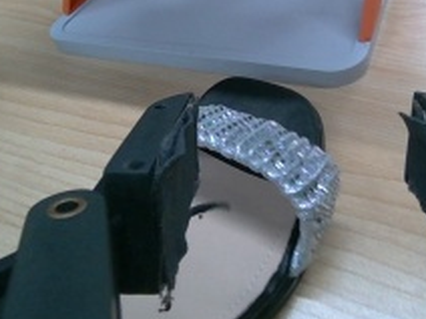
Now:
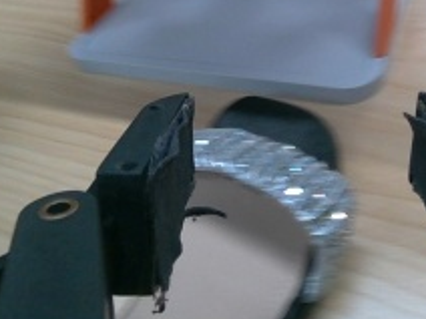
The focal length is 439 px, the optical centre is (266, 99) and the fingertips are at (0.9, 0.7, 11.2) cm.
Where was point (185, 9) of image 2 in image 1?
out of view
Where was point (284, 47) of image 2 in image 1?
[269, 30]
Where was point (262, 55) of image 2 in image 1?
[247, 38]
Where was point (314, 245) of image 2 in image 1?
[299, 218]
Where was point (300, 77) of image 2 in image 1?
[284, 59]
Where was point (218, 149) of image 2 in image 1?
[203, 124]
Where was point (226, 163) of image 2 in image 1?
[211, 137]
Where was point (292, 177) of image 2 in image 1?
[276, 151]
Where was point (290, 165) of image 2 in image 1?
[273, 139]
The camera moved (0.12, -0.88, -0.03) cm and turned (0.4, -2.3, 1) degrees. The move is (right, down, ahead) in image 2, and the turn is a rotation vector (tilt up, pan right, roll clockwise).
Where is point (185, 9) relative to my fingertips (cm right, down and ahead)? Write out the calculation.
Same point in image 1: out of view, so can't triangulate
Depth ≈ 35.6 cm
Right of the camera = (x - centre x) * depth / focal length = (185 - 266) * 35.6 / 439 = -6.6 cm
Down from the camera = (y - centre y) * depth / focal length = (9 - 99) * 35.6 / 439 = -7.3 cm
Offset = (right, down, depth) - fingertips = (-6.6, -7.3, 35.6) - (0.9, 0.7, 11.2) = (-7.5, -8.0, 24.4) cm
Between the fingers? no
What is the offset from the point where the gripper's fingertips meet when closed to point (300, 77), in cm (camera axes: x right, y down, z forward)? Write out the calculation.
Same point in image 1: (284, 59)
Lens distortion: small
Corrected for the turn = (284, 59) rotated by (-0.4, 2.3, -1) degrees = (301, 62)
Shift in y = 62 - 77 = -15 px
Pixels from centre = 62 - 99 = -37 px
Depth = (focal length * move down - pixels from centre * move ahead) / shift = (439 * (-0.88) - (-37) * (-0.03)) / (-15) = (-386.32 - 1.11) / (-15) = -387.43 / (-15) = 25.8 cm
Right of the camera = (x - centre x) * depth / focal length = (300 - 266) * 25.8 / 439 = 2.0 cm
Down from the camera = (y - centre y) * depth / focal length = (77 - 99) * 25.8 / 439 = -1.3 cm
Offset = (right, down, depth) - fingertips = (2.0, -1.3, 25.8) - (0.9, 0.7, 11.2) = (1.1, -2.0, 14.6) cm
Between the fingers? no
